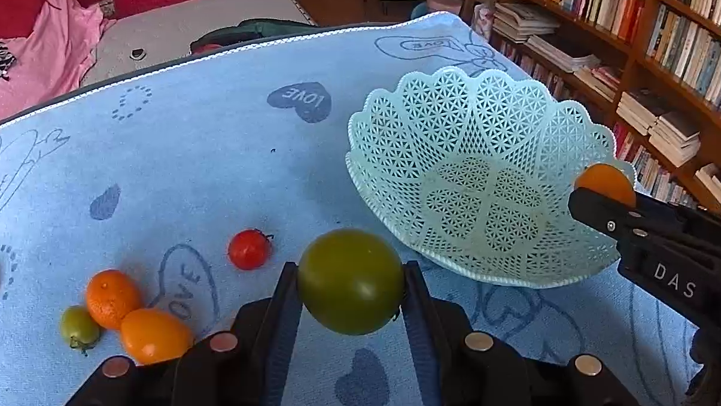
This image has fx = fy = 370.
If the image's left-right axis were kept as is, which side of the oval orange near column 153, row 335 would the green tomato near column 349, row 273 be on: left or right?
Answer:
right
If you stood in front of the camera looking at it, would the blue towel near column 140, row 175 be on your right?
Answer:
yes
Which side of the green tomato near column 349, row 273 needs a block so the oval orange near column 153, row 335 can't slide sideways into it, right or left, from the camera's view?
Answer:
left
